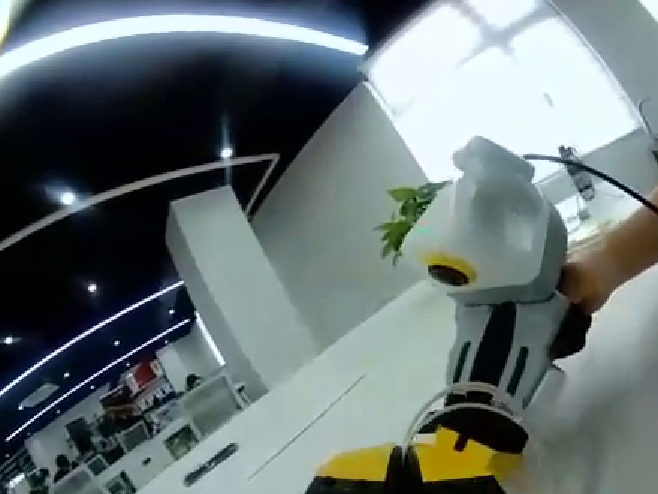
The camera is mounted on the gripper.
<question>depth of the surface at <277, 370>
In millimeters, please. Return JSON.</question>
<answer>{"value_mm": 2553}</answer>
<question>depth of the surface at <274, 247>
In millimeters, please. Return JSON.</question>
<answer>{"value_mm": 4061}</answer>
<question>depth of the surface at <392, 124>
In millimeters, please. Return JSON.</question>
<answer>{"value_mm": 2573}</answer>
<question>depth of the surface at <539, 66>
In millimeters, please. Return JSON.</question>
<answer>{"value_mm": 1660}</answer>
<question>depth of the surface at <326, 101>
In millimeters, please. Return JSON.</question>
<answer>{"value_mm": 3001}</answer>
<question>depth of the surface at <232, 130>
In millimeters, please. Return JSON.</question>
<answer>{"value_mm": 2821}</answer>
